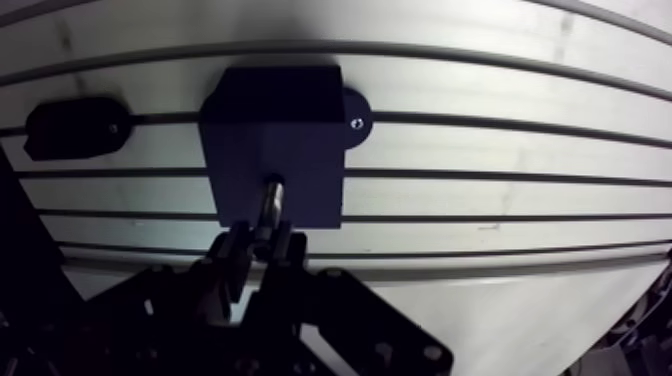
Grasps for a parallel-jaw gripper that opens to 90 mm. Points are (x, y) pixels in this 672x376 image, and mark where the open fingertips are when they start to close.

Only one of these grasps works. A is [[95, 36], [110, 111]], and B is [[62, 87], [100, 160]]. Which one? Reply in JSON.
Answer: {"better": "B", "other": "finger_hits_object"}

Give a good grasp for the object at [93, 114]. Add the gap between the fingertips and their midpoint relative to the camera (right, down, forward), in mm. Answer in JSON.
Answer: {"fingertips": [[59, 90], [83, 160]], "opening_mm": 67, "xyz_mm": [-205, -56, 247]}

